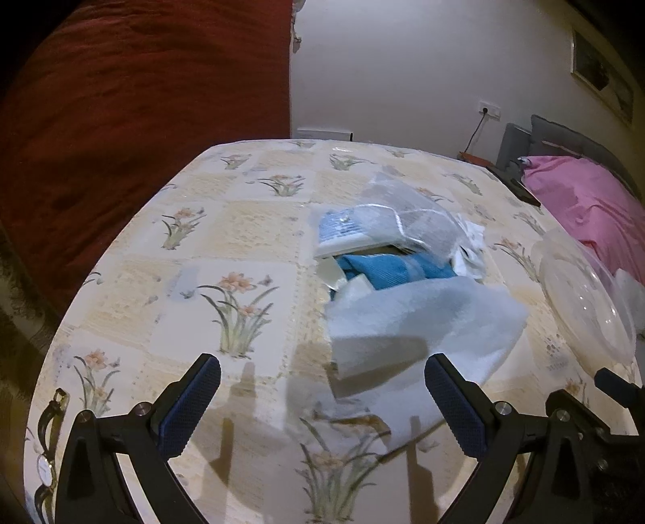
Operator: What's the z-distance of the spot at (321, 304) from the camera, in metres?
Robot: It's roughly 0.191 m from the lens.
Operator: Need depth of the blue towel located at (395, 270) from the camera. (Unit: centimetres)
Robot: Close to 16.2 cm.
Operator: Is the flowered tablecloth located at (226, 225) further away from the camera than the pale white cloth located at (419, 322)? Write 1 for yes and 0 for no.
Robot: 1
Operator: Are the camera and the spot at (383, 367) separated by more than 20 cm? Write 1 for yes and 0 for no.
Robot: 0
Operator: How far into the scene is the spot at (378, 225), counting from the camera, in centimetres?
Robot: 20.0 cm or so.
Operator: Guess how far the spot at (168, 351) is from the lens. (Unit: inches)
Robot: 6.1 in from the camera.
